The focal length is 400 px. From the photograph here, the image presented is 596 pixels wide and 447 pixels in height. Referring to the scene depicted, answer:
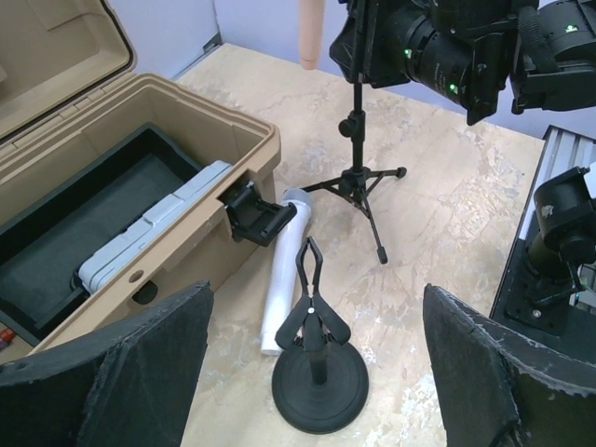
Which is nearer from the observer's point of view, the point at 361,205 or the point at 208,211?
the point at 208,211

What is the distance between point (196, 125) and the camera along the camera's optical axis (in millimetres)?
535

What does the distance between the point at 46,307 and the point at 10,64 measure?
27.2 centimetres

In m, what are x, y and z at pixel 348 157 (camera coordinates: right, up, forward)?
(0.086, 0.110, 0.669)

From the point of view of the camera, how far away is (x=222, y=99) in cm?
79.0

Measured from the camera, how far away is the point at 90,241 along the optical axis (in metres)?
0.524

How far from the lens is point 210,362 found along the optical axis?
0.482m

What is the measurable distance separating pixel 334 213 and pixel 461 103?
315 millimetres

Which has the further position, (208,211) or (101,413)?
(208,211)

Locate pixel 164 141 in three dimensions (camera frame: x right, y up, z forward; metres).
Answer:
(-0.176, 0.110, 0.552)

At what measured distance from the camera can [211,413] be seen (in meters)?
0.448

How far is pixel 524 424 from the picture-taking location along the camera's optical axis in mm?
66

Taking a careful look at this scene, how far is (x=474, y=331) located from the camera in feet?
0.307

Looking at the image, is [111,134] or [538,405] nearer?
[538,405]

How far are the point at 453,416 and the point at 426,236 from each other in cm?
48.1

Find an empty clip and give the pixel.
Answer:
(311, 270)

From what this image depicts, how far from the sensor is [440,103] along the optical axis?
73.3 centimetres
